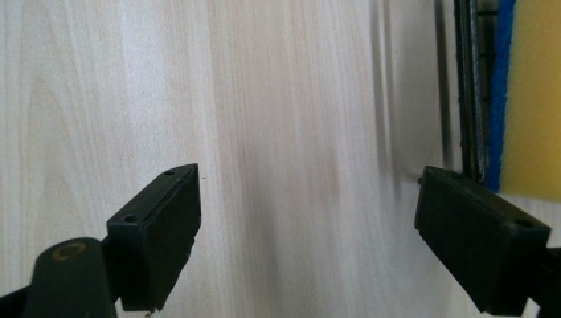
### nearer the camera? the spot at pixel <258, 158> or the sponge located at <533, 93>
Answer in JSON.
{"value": "sponge located at <533, 93>"}

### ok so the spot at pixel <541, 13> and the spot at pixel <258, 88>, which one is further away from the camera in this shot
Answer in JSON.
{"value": "spot at pixel <258, 88>"}

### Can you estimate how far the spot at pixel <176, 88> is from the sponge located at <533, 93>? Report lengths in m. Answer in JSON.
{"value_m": 0.144}

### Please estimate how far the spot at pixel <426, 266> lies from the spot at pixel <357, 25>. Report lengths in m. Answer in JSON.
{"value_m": 0.131}

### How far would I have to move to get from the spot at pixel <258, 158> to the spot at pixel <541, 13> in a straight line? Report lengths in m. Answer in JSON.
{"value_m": 0.121}

